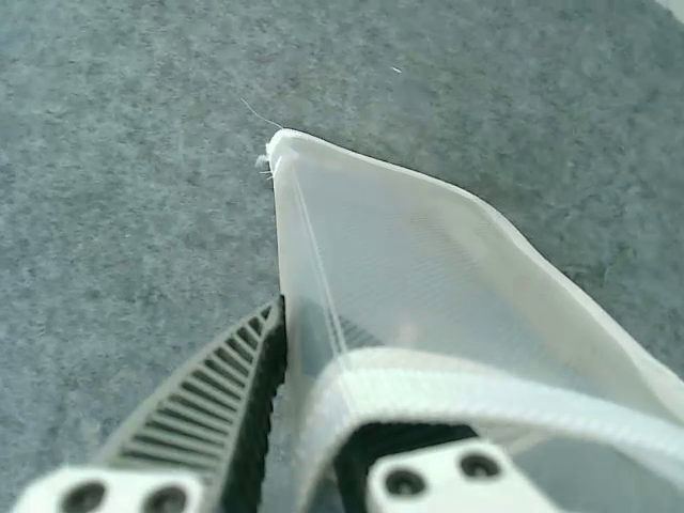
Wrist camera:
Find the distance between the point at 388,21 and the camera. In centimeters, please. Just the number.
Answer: 29.9
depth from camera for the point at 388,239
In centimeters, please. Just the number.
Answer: 26.3
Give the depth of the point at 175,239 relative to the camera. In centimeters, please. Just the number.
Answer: 26.7
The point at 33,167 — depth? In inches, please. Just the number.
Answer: 10.1
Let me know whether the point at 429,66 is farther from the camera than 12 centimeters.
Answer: Yep.
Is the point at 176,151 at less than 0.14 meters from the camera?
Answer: Nope.
